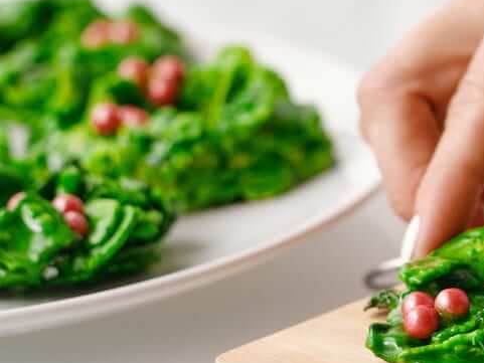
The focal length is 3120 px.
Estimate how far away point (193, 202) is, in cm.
77.2
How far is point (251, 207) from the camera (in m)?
0.773
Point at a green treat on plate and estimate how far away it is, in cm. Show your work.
Location: (207, 141)
Edge pixels: (45, 156), (323, 126)
Size in pixels = √((323 − 45)² + (156 − 126)²) = 280 px
Real size ≈ 7.0 cm
Distance = focal length × real size ÷ size in pixels = 3120 × 7.0 ÷ 280 = 78.0 cm
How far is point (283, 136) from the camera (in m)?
0.786
